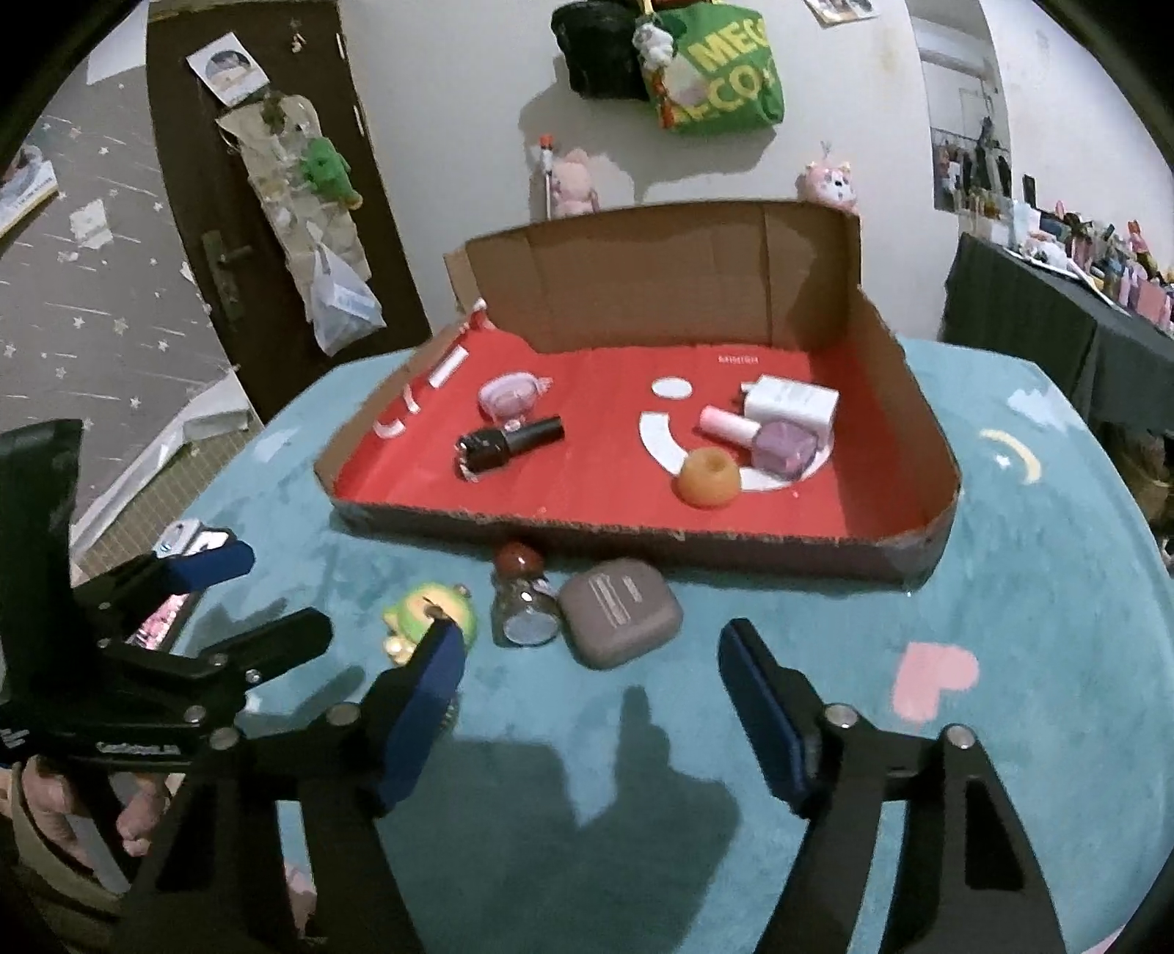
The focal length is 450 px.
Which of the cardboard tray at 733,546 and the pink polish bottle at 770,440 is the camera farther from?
the pink polish bottle

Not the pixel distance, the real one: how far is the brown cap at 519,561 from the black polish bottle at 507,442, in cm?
about 11.5 centimetres

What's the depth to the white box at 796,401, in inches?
about 10.5 inches

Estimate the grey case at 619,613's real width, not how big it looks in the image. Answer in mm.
about 52 millimetres

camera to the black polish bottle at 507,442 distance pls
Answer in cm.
about 30.8 centimetres

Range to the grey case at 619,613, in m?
about 0.194 metres

